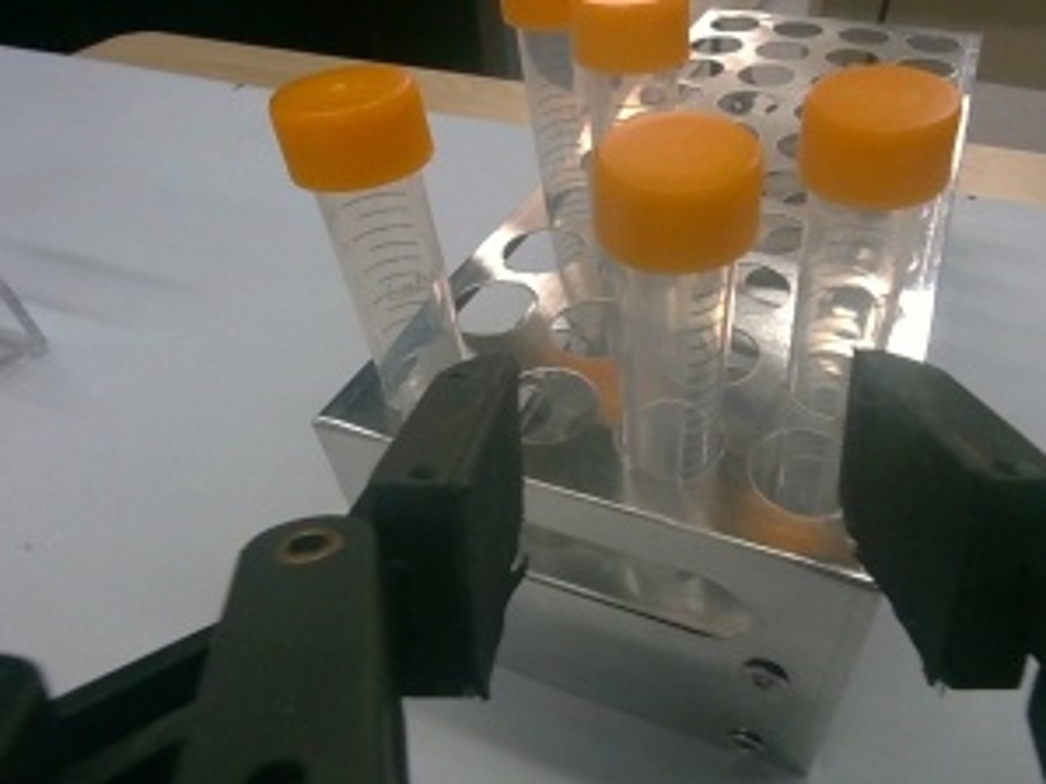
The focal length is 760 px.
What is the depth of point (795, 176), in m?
0.198
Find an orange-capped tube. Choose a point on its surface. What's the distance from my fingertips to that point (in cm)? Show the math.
Where the fingertips would meet: at (688, 464), depth: about 11.2 cm
Orange-capped tube: at (676, 162), depth: about 8.9 cm
Ahead = object depth - fingertip depth = 8.9 - 11.2 = -2.3 cm
Right of the fingertips: about -0.3 cm
Down from the fingertips: about -3.7 cm
Straight-line distance = sqrt(ahead^2 + right^2 + down^2) = sqrt((-2.3)^2 + (-0.3)^2 + (-3.7)^2) = 4.4 cm
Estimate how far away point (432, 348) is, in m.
0.133
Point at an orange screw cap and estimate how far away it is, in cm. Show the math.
Location: (348, 117)
Opposite edges: (282, 145), (421, 111)
Apparent size = sqrt((421 - 282)^2 + (145 - 111)^2) = 143 px
Physical size: about 2.0 cm
Depth = focal length * physical size / apparent size = 760 * 2.0 / 143 = 10.6 cm
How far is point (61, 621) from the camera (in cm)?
19.1
